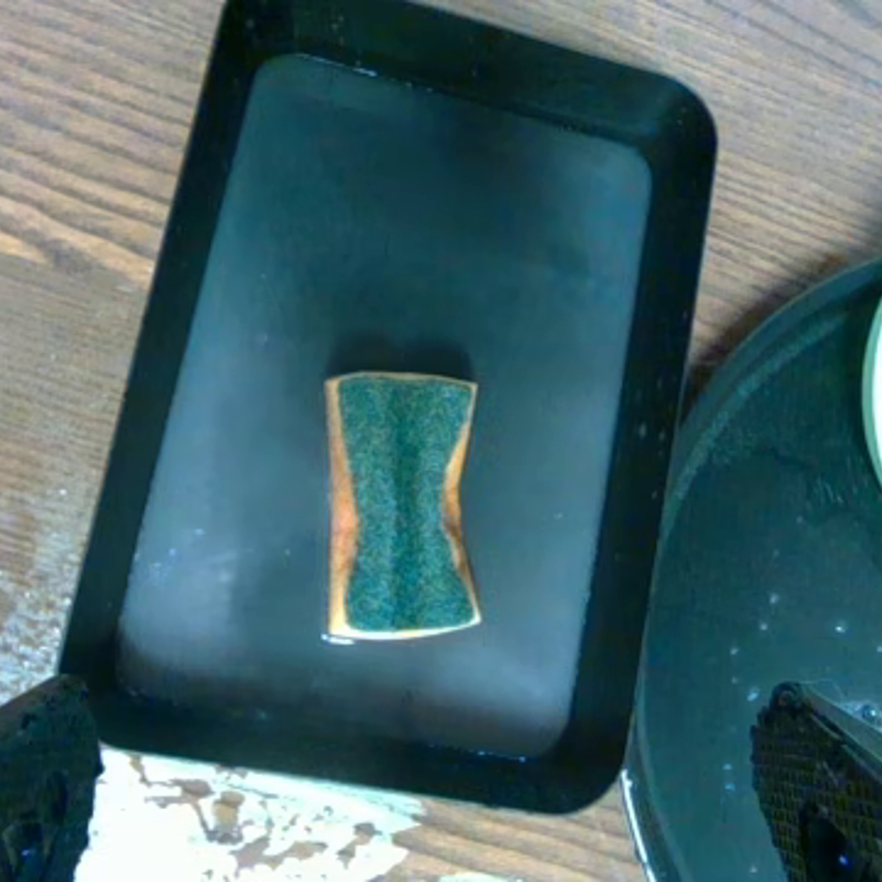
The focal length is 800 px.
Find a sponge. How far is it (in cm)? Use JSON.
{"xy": [403, 501], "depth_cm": 27.6}
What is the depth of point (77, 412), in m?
0.290
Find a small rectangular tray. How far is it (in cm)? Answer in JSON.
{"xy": [371, 221], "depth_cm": 31.5}
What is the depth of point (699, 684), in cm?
31.2
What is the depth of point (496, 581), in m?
0.306
